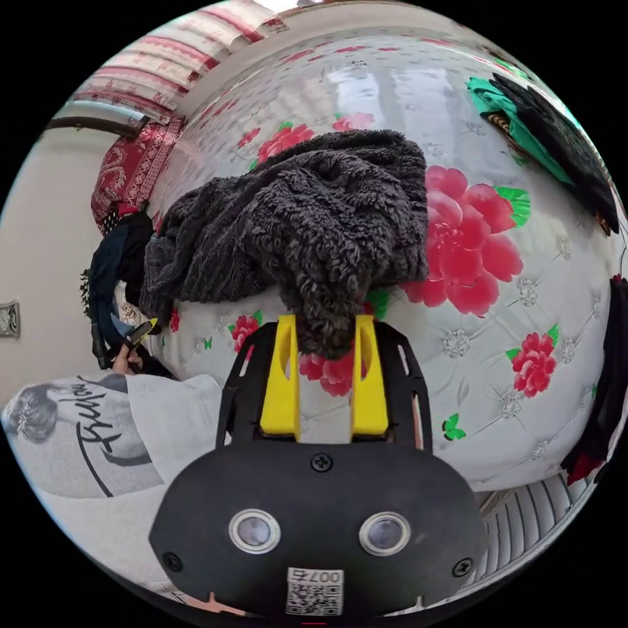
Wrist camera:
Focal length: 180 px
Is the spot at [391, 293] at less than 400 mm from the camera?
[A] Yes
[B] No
[A]
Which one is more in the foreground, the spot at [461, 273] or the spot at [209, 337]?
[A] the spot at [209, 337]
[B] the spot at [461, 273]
[B]
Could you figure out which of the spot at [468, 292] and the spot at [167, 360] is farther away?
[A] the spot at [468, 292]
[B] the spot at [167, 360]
[B]
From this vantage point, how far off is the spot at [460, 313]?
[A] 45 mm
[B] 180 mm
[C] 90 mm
[B]
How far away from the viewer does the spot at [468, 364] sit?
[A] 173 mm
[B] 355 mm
[A]
